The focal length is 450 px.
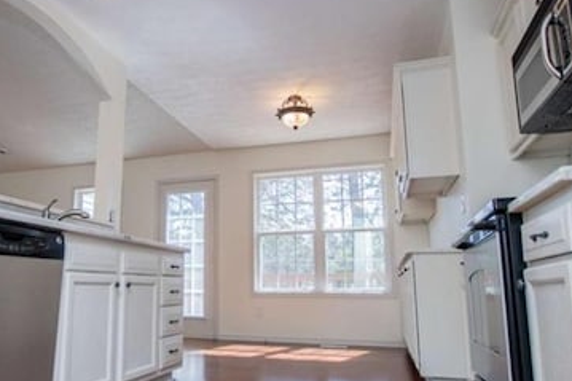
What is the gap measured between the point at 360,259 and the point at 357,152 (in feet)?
4.24

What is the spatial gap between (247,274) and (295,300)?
2.23ft

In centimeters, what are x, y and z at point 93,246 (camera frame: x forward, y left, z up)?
(212, 98, -28)

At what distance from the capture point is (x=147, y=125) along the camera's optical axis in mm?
5128

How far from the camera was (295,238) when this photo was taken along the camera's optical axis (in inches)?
224

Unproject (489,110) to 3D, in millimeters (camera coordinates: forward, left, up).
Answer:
(2776, -1118, 440)

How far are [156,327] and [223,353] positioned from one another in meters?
1.89

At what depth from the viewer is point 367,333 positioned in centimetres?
526

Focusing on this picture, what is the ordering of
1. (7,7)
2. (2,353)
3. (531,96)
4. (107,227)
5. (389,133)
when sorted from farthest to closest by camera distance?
(389,133) → (107,227) → (7,7) → (531,96) → (2,353)

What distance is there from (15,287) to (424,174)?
2.50 meters

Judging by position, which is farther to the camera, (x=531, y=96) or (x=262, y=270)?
(x=262, y=270)

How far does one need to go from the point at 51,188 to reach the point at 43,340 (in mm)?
5564

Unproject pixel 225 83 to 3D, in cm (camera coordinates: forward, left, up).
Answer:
(410, 58, 97)

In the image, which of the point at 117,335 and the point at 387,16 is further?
the point at 387,16

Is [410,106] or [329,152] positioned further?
[329,152]

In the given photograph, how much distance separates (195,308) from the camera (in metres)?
5.75

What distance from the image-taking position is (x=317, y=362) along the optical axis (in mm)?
3984

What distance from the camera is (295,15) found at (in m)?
3.14

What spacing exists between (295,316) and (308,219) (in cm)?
121

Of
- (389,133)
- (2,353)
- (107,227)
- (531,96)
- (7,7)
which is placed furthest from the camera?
(389,133)

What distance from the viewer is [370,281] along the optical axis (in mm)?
5435

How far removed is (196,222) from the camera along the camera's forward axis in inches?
236

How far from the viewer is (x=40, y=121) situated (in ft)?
16.3
